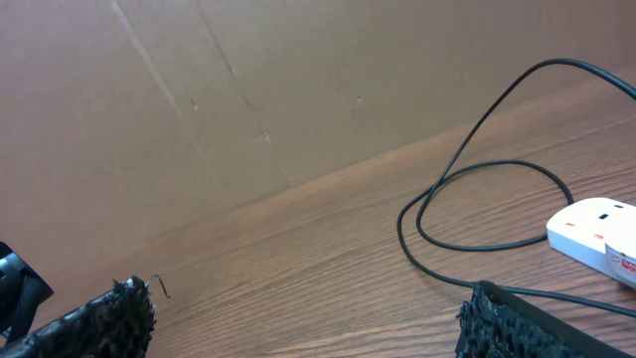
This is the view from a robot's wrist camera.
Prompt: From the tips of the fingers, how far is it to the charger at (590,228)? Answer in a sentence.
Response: The separation between the fingertips and the charger at (590,228) measures 28.6 cm.

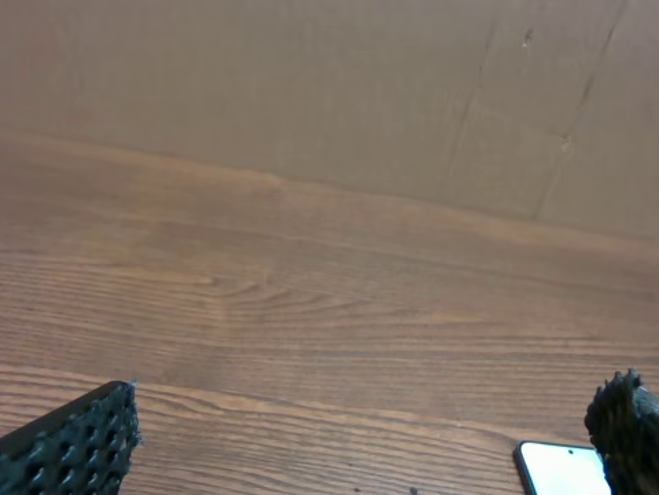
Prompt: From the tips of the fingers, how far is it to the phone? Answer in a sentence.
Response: The separation between the fingertips and the phone measures 25.6 cm.

